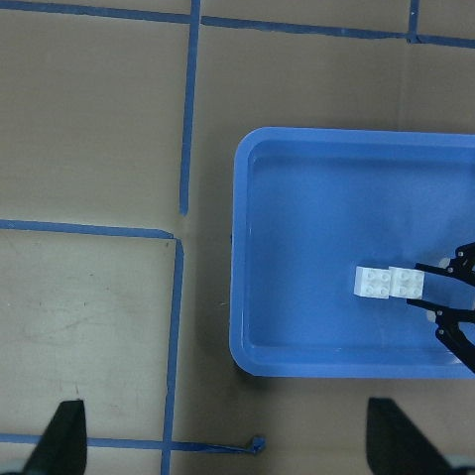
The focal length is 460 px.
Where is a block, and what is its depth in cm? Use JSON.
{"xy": [372, 281], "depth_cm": 50.2}
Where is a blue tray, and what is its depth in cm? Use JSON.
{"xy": [330, 201], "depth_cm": 51.9}
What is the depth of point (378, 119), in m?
0.520
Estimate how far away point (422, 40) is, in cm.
52.0
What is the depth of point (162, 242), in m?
0.516
